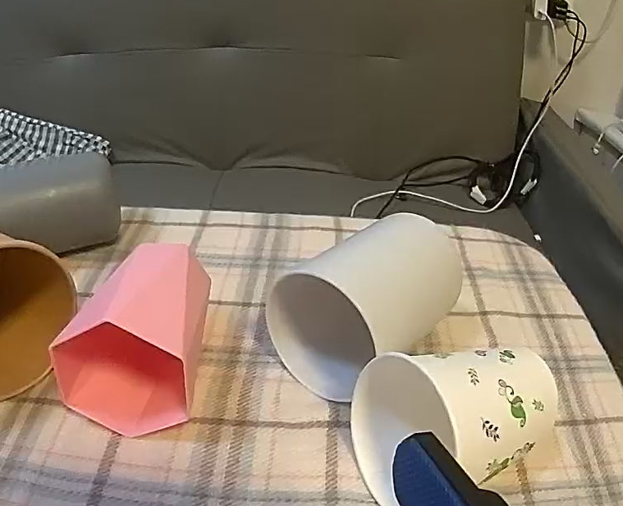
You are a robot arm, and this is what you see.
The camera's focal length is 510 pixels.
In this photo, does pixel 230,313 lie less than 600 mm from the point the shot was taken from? yes
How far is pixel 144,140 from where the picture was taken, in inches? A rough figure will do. 37
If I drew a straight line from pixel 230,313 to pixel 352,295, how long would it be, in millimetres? 108
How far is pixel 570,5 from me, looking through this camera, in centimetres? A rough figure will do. 90
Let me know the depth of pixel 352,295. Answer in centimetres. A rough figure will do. 22
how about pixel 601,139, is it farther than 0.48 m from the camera yes
